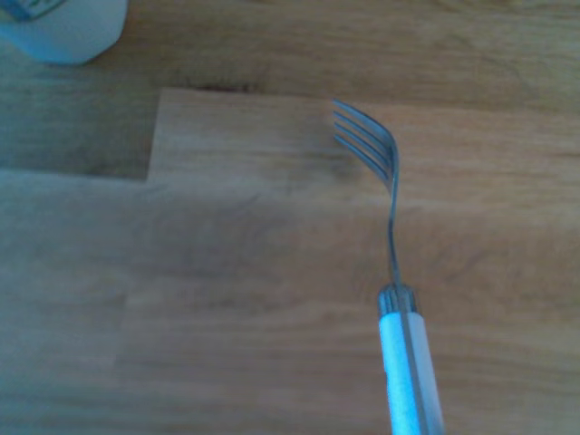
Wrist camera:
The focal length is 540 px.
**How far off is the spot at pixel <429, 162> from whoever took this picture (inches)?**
approx. 9.5 in

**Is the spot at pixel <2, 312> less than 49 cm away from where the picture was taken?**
yes

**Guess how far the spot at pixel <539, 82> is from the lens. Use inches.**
approx. 9.6 in

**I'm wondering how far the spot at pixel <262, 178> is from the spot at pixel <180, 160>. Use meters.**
approx. 0.037 m

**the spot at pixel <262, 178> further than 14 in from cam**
no

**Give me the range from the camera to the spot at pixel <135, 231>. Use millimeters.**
approx. 232 mm

